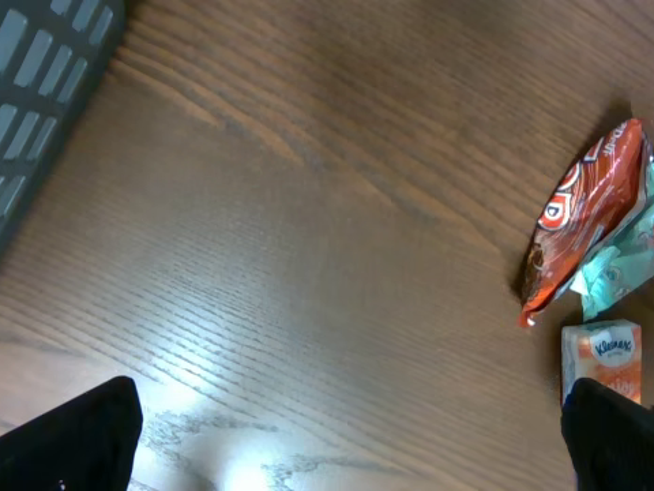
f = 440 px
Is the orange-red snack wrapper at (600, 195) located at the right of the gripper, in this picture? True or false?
True.
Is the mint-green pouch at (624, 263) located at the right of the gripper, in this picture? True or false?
True.
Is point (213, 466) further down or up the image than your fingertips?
Down.
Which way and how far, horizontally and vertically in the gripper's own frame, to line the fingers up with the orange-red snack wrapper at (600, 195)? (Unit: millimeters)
Right by 176 mm / down by 32 mm.
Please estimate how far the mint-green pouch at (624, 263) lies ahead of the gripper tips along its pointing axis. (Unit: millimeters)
196 mm.
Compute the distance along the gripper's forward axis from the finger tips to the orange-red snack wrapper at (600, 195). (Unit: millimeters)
225 mm.
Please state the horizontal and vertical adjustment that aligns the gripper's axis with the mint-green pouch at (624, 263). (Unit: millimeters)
Right by 188 mm / down by 71 mm.
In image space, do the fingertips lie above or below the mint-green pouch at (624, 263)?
Below.
